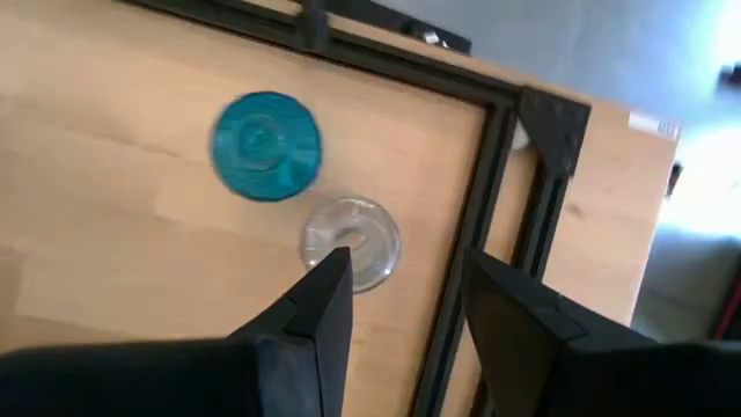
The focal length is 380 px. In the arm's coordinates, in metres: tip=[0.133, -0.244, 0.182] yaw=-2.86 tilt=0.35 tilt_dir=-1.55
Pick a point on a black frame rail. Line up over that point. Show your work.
Black frame rail: pixel (554, 116)
Where the gripper would land: (360, 224)
Gap right in the picture ≈ 0.154 m
Gap up in the picture ≈ 0.087 m
Picture right, in the arm's axes = (cos(yaw), sin(yaw)) = (cos(-2.86), sin(-2.86)) = (-0.961, -0.278)
Picture up, in the arm's axes = (-sin(yaw), cos(yaw)) = (0.278, -0.961)
Move = gap right * picture right + gap up * picture up = 0.154 * (-0.961, -0.278) + 0.087 * (0.278, -0.961) = (-0.124, -0.126) m
Target = tip + move = (0.133, -0.244) + (-0.124, -0.126) = (0.009, -0.370) m
Distance to move = sqrt((-0.124)^2 + (-0.126)^2) = 0.177 m
Already lined up (within 0.02 m)? 0.177 >= 0.02, so no
